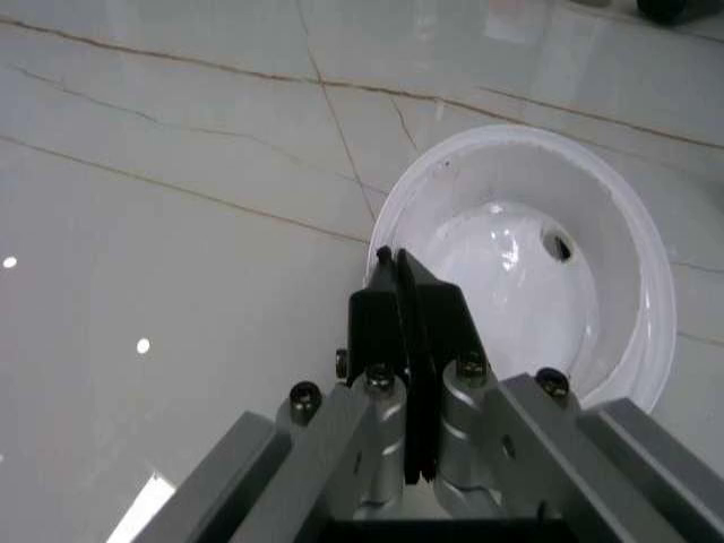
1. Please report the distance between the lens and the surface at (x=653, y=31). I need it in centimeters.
Its depth is about 35.8 cm.
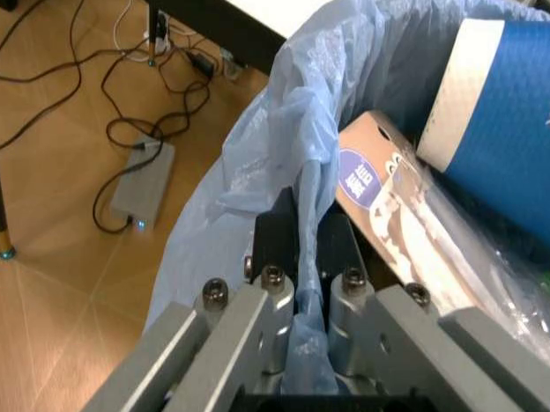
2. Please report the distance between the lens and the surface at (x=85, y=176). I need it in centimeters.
Its depth is about 93.0 cm.
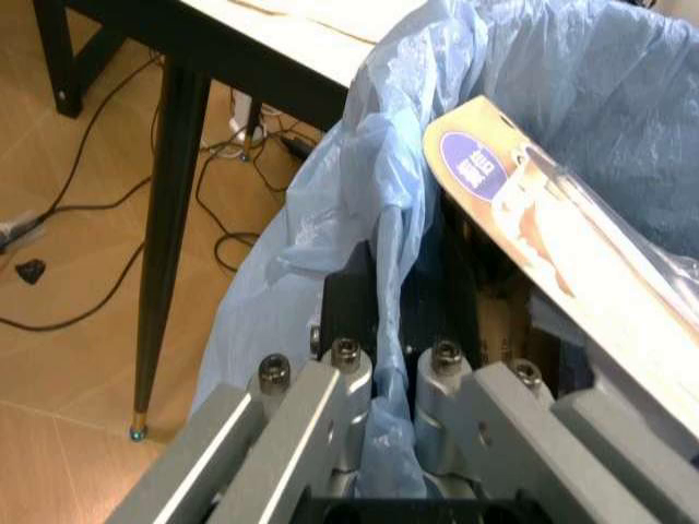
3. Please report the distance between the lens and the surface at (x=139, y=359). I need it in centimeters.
Its depth is about 60.3 cm.
